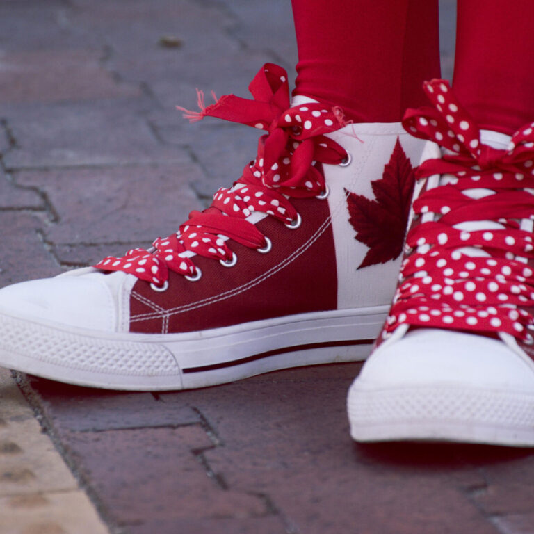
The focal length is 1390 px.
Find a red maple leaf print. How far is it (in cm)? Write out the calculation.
Location: (384, 210)
Edge pixels: (367, 265), (398, 138)
Span in pixels = sqrt((398 - 367)^2 + (265 - 138)^2) = 131 px
Real span ≈ 7.3 cm
Distance = focal length * real span / span in pixels = 1390 * 7.3 / 131 = 77.5 cm
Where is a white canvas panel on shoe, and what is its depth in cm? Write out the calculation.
Location: (359, 183)
Edge pixels: (357, 306), (370, 124)
Span in pixels = sqrt((370 - 357)^2 + (306 - 124)^2) = 182 px
Real span ≈ 10.1 cm
Distance = focal length * real span / span in pixels = 1390 * 10.1 / 182 = 77.1 cm
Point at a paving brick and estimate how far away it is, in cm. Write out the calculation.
Location: (156, 476)
Edge pixels: (63, 443), (268, 511)
Span in pixels = sqrt((268 - 63)^2 + (511 - 443)^2) = 216 px
Real span ≈ 10.4 cm
Distance = focal length * real span / span in pixels = 1390 * 10.4 / 216 = 66.9 cm
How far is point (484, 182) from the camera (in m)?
0.716
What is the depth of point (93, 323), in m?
0.737
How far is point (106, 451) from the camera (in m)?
0.693
